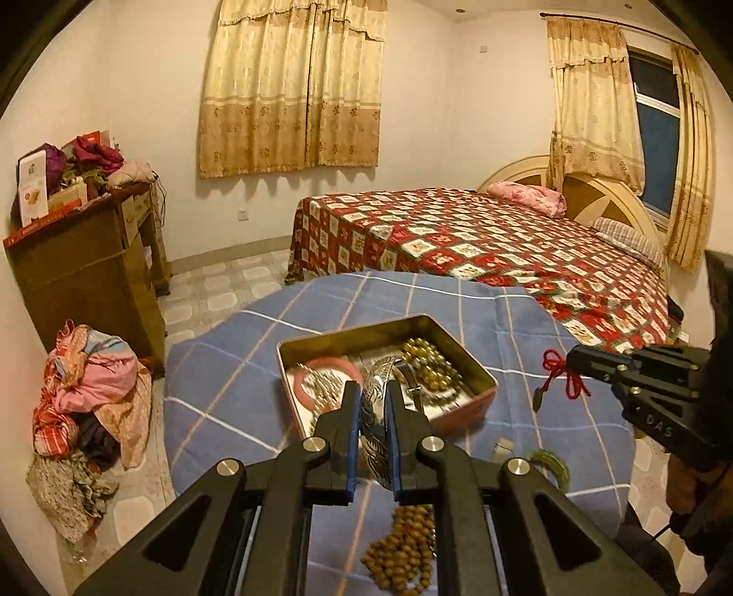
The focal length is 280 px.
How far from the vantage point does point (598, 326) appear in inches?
17.42

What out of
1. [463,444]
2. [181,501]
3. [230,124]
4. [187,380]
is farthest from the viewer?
[230,124]

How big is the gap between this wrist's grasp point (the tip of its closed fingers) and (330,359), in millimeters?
207

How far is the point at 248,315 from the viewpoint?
0.399m

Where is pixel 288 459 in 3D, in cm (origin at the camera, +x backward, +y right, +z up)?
(-6.6, -2.2, -3.8)

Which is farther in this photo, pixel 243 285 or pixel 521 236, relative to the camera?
pixel 243 285

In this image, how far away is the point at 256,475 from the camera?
0.064 m

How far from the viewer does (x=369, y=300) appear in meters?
0.471

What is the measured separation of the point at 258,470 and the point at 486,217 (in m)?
1.401

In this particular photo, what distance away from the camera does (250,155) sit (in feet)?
5.525

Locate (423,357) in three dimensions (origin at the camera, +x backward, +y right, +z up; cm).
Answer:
(-33.3, 6.4, -5.0)

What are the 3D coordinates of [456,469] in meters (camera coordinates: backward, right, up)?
(-0.062, 0.022, -0.039)

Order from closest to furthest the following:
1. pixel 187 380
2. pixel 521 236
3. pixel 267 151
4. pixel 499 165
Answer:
pixel 187 380 → pixel 521 236 → pixel 267 151 → pixel 499 165

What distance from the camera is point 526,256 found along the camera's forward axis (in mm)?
754

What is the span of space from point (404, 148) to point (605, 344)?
8.526ft

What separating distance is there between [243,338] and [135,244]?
1.008 metres

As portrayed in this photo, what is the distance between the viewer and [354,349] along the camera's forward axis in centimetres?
35.4

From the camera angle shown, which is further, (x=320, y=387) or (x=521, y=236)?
(x=521, y=236)

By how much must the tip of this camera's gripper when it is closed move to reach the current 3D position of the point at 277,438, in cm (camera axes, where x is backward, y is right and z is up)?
(-11.3, -8.9, -8.3)

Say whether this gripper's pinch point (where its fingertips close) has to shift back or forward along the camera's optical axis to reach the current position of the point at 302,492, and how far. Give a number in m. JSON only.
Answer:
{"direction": "back", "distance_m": 0.075}

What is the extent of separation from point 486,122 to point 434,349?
2853mm

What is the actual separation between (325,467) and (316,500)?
1.0 cm

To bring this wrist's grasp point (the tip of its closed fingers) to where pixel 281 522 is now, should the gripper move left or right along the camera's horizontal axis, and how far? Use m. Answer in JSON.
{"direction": "left", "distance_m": 0.018}

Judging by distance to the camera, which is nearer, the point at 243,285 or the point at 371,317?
the point at 371,317

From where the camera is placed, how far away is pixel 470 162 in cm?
247.5

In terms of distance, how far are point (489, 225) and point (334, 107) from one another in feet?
5.381

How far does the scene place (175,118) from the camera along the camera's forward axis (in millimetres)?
1239
